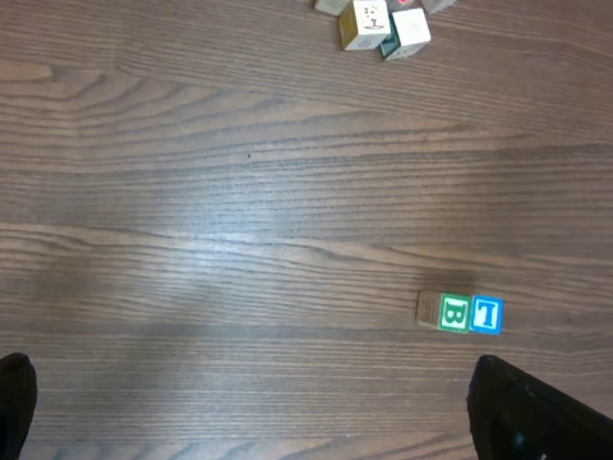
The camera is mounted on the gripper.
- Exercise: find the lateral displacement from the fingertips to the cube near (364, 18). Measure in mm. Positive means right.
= 99
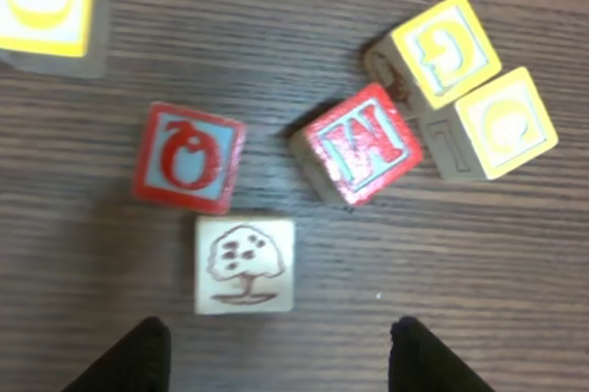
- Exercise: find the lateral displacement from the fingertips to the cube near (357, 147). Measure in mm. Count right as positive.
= 28
